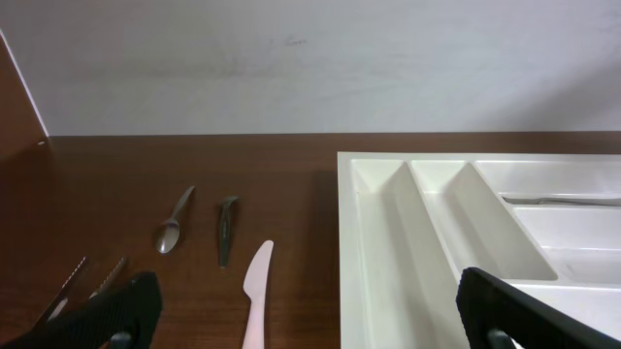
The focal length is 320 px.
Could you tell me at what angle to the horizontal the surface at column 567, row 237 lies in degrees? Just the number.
74
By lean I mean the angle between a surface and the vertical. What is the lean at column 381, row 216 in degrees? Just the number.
89
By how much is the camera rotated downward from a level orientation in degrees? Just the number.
31
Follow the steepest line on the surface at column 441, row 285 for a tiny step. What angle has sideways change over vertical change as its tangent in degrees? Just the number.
3
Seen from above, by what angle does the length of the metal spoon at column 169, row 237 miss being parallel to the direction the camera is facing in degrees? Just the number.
6
